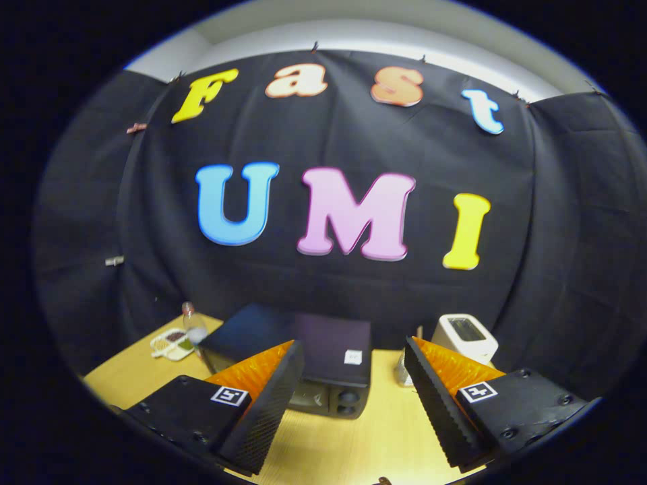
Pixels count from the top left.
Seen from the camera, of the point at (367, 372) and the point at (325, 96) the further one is the point at (325, 96).
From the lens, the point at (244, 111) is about 672 millimeters away.
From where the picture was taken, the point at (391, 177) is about 669 millimeters away.
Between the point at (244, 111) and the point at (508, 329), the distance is 1531 millimeters.
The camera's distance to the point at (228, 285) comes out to 780 millimeters.
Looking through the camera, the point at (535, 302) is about 574 millimeters away.
